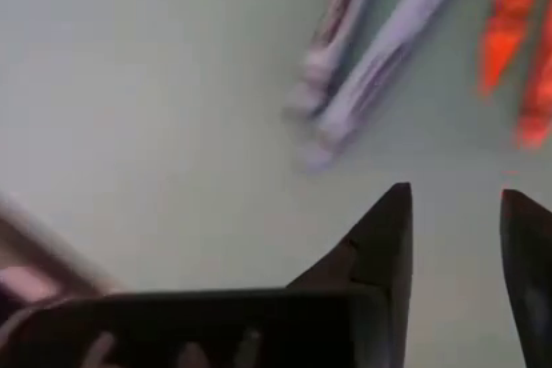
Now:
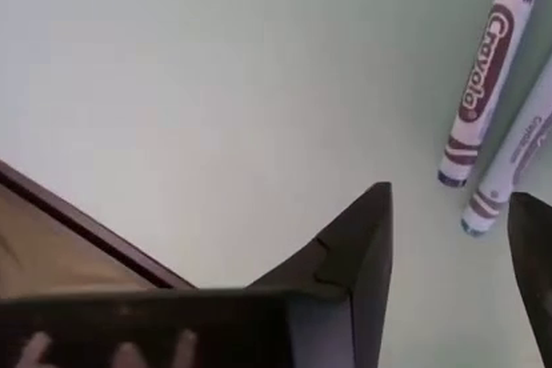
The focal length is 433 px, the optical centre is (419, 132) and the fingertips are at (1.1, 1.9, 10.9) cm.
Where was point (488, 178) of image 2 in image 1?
[334, 111]
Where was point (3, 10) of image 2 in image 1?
out of view
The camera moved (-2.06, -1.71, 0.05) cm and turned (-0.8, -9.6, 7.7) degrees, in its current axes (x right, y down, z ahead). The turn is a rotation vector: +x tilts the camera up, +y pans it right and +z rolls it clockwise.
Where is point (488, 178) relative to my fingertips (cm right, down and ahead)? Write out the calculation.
Match in image 1: (334, 111)
Lens distortion: small
Corrected for the turn = (334, 111) rotated by (0.8, 9.6, -7.7) degrees = (405, 112)
Disparity in x = 405 - 488 = -83 px
Pixels from centre = 405 - 419 = -14 px
Depth = (focal length · move right - pixels from centre · move ahead) / disparity = (433 · (-2.06) - (-14) · 0.05) / (-83) = (-891.98 - (-0.7)) / (-83) = -891.28 / (-83) = 10.7 cm
Right of the camera = (x - centre x) · depth / focal length = (488 - 419) · 10.7 / 433 = 1.7 cm
Down from the camera = (y - centre y) · depth / focal length = (178 - 132) · 10.7 / 433 = 1.1 cm
From the fingertips = (right, down, depth) - fingertips = (1.7, 1.1, 10.7) - (1.1, 1.9, 10.9) = (0.6, -0.8, -0.2) cm
Would closing now pinch that exact spot? yes
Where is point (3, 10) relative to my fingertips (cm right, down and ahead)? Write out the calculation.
Match in image 1: out of view, so can't triangulate
Depth ≈ 12.5 cm
Right of the camera ≈ -12.2 cm
Down from the camera ≈ -3.6 cm
From the fingertips = (right, down, depth) - fingertips = (-12.2, -3.6, 12.5) - (1.1, 1.9, 10.9) = (-13.3, -5.5, 1.6) cm
Would closing now pinch that exact spot? no
